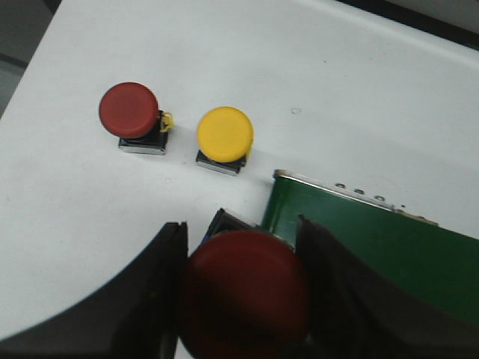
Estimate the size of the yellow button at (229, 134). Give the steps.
Actual size ≈ 3.7 cm
Endpoints: (197, 134), (253, 134)
Apparent size = 253 - 197 = 56 px
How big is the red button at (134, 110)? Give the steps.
Actual size ≈ 3.7 cm
Endpoints: (99, 110), (158, 110)
Apparent size = 158 - 99 = 59 px
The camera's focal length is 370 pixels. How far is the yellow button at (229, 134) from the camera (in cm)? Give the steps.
Depth = focal length * actual size / apparent size = 370 * 3.7 / 56 = 24.4 cm
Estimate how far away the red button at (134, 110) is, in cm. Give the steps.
Depth = focal length * actual size / apparent size = 370 * 3.7 / 59 = 23.2 cm
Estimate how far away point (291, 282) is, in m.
0.102
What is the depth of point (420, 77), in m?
0.342
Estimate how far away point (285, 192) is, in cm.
24.4
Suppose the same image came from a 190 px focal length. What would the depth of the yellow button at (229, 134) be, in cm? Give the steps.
Depth = focal length * actual size / apparent size = 190 * 3.7 / 56 = 12.6 cm
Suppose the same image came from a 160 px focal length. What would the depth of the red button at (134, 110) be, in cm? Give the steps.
Depth = focal length * actual size / apparent size = 160 * 3.7 / 59 = 10.0 cm
